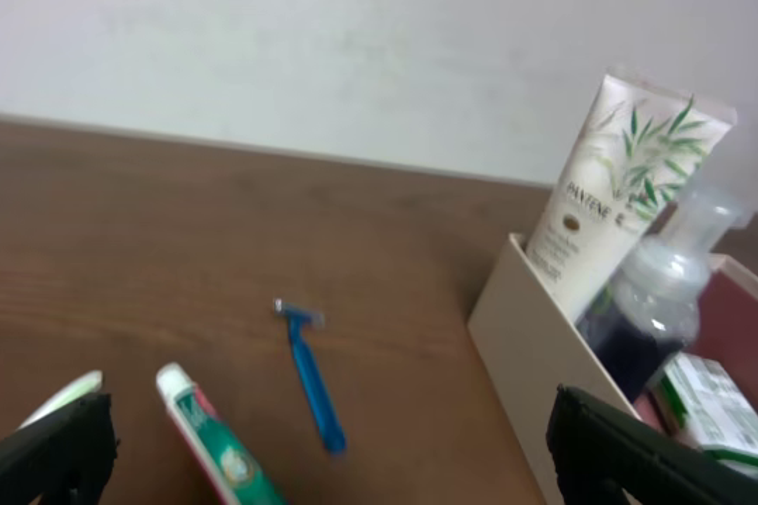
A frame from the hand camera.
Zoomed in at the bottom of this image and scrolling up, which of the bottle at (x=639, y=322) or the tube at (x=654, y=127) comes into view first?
The bottle
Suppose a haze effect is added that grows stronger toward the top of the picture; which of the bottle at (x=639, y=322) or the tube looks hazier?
The tube
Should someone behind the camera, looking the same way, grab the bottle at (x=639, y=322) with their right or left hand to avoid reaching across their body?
Right
